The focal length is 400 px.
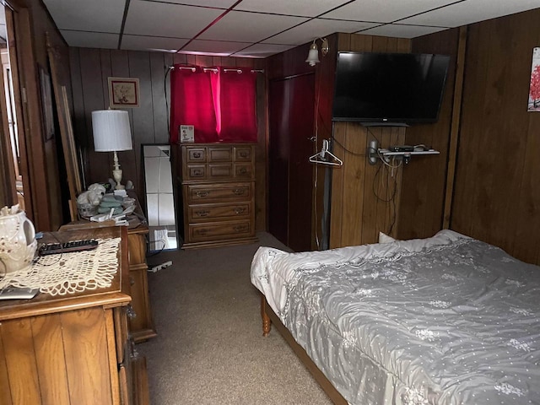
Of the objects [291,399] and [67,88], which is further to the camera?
[67,88]

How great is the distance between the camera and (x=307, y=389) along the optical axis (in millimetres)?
2230

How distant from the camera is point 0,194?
1.65 meters

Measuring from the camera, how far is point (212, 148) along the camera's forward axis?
4.52 m

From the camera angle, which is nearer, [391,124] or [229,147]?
[391,124]

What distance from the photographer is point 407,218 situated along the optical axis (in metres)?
3.88

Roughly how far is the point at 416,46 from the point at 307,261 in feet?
8.00

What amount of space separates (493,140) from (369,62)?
1.10m

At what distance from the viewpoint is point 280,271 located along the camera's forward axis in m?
2.45

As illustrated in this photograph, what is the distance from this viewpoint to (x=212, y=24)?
3137mm

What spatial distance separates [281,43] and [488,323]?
314 cm

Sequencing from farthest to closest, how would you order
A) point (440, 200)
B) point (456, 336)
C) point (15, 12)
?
point (440, 200), point (15, 12), point (456, 336)

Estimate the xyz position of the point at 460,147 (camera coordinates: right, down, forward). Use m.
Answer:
(1.57, -0.46, 3.27)

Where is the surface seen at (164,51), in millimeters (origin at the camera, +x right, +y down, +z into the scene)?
(-1181, -1694, 4469)

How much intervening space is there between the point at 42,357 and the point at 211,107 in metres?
3.95

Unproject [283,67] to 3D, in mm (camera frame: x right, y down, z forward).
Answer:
(156, -1518, 4453)

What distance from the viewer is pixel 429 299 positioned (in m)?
2.00

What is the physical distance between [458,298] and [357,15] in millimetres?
2021

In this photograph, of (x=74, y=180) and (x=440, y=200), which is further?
(x=440, y=200)

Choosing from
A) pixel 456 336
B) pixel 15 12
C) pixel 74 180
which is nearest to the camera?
pixel 456 336

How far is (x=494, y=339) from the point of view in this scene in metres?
1.63

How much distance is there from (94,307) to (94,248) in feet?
1.33

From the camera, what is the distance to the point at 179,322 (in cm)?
296
